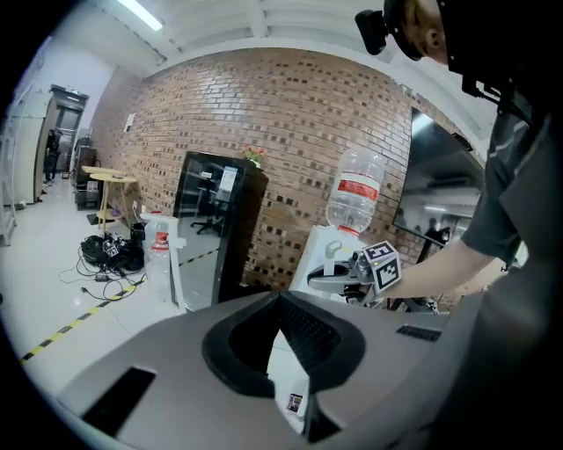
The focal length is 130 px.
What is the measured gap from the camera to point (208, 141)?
1.003 m

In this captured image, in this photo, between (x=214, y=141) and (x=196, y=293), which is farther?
(x=214, y=141)

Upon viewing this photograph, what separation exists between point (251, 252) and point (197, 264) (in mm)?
488

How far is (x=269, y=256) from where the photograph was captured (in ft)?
3.512

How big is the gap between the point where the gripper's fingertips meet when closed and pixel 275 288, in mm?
1150

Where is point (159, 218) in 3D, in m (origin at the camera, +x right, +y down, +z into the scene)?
(-0.338, -0.002, 0.284)

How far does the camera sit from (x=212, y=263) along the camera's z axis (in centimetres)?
62.8

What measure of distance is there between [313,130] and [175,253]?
1125 millimetres

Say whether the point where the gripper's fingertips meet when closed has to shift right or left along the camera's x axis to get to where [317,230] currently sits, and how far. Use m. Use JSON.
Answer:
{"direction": "right", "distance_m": 0.168}

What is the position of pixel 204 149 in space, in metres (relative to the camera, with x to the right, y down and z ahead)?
(-0.716, -0.630, 1.016)

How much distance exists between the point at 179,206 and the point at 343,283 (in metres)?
0.823

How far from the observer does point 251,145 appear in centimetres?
96.9

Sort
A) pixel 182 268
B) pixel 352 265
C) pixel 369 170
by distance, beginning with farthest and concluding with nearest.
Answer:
pixel 182 268 → pixel 369 170 → pixel 352 265

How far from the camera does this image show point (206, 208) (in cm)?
60.4

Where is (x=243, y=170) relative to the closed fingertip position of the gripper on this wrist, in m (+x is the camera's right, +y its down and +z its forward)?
(-0.191, -0.272, 0.455)

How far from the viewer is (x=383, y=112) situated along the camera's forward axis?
0.806 m

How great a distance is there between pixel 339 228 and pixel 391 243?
0.725m

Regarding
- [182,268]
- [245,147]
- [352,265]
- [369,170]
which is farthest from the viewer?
[245,147]

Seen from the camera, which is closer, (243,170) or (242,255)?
(243,170)

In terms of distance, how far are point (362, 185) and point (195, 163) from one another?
2.780 ft

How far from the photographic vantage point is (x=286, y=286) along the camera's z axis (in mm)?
1092

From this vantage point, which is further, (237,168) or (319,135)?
(319,135)

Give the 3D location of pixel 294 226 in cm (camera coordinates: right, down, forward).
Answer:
(8.1, 5.4, 101.8)

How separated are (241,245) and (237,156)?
0.716 m

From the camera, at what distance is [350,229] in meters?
0.621

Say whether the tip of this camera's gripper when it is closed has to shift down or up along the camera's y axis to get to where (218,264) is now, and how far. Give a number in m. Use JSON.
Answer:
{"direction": "down", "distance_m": 0.178}

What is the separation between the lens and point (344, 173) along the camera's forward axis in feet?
2.057
